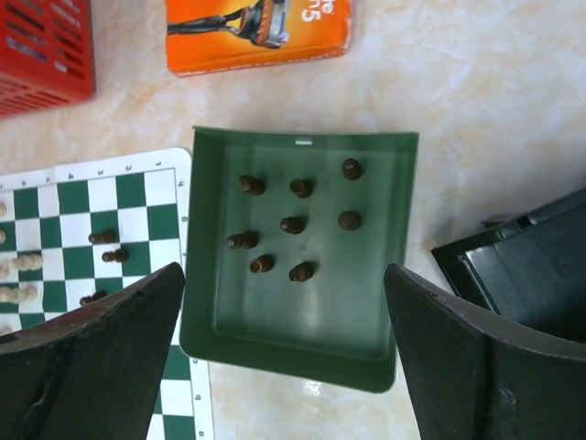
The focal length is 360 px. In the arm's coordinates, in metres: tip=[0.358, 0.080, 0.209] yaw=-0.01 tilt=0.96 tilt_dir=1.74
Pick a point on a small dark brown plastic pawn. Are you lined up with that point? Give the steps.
Small dark brown plastic pawn: pixel (253, 185)
Going straight down, the gripper lands at: (338, 258)
Error right in the picture ≈ -0.073 m
Error up in the picture ≈ 0.065 m
Picture right, in the arm's axes = (cos(yaw), sin(yaw)) = (cos(-0.01), sin(-0.01)) = (1.000, -0.010)
Picture up, in the arm's axes = (-sin(yaw), cos(yaw)) = (0.010, 1.000)
Move = error right · picture right + error up · picture up = -0.073 · (1.000, -0.010) + 0.065 · (0.010, 1.000) = (-0.072, 0.066) m
Goal = tip + move = (0.358, 0.080) + (-0.072, 0.066) = (0.286, 0.146) m
Distance to move = √((-0.072)² + 0.066²) = 0.098 m
Lined up (within 0.02 m)? 0.098 ≥ 0.02, so no
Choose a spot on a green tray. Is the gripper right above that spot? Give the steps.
Green tray: pixel (320, 329)
Going straight down, the gripper lands at: (338, 258)
Error right in the picture ≈ -0.018 m
Error up in the picture ≈ -0.066 m
Picture right, in the arm's axes = (cos(yaw), sin(yaw)) = (cos(-0.01), sin(-0.01)) = (1.000, -0.010)
Picture up, in the arm's axes = (-sin(yaw), cos(yaw)) = (0.010, 1.000)
Move = error right · picture right + error up · picture up = -0.018 · (1.000, -0.010) + (-0.066) · (0.010, 1.000) = (-0.019, -0.066) m
Goal = tip + move = (0.358, 0.080) + (-0.019, -0.066) = (0.339, 0.014) m
Distance to move = √((-0.019)² + (-0.066)²) = 0.069 m
Lined up (within 0.02 m)? 0.069 ≥ 0.02, so no
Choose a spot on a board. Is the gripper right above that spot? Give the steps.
Board: pixel (135, 194)
Going straight down, the gripper lands at: (338, 258)
Error right in the picture ≈ -0.219 m
Error up in the picture ≈ 0.067 m
Picture right, in the arm's axes = (cos(yaw), sin(yaw)) = (cos(-0.01), sin(-0.01)) = (1.000, -0.010)
Picture up, in the arm's axes = (-sin(yaw), cos(yaw)) = (0.010, 1.000)
Move = error right · picture right + error up · picture up = -0.219 · (1.000, -0.010) + 0.067 · (0.010, 1.000) = (-0.218, 0.069) m
Goal = tip + move = (0.358, 0.080) + (-0.218, 0.069) = (0.140, 0.149) m
Distance to move = √((-0.218)² + 0.069²) = 0.229 m
Lined up (within 0.02 m)? 0.229 ≥ 0.02, so no
